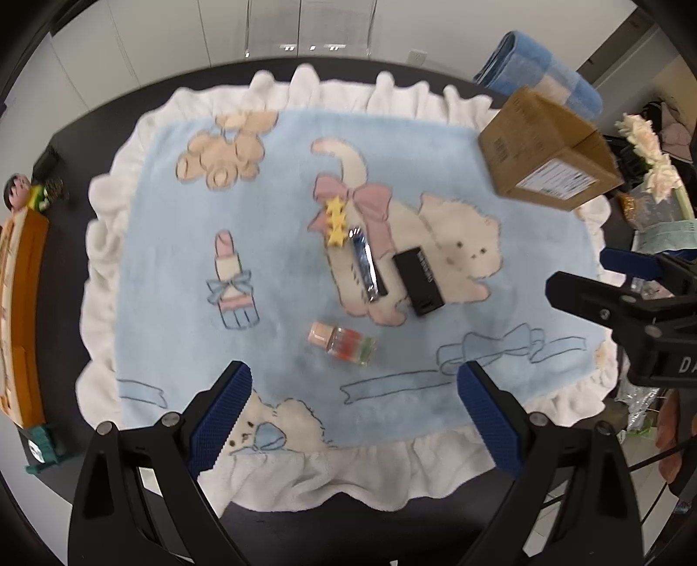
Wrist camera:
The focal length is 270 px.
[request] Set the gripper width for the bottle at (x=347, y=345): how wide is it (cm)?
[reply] 2.5cm wide.
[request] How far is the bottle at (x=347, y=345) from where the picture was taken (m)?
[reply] The depth is 0.220m.
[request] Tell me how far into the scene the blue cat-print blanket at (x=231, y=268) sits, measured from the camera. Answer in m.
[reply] 0.218m.
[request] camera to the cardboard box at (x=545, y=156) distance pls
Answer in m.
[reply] Somewhere near 0.196m.
